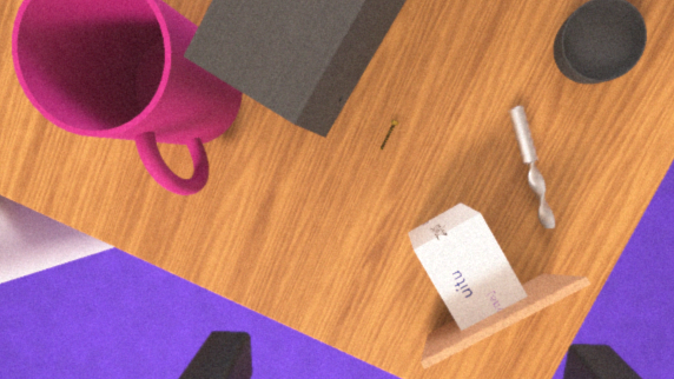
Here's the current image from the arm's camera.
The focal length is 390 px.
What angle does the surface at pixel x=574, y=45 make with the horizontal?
About 0 deg
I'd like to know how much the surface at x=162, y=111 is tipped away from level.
About 90 deg
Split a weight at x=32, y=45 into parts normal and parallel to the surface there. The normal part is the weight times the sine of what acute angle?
About 0 deg
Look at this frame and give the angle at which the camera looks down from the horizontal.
About 82 deg
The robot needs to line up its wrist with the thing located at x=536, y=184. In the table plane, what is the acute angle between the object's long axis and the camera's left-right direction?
About 72 deg
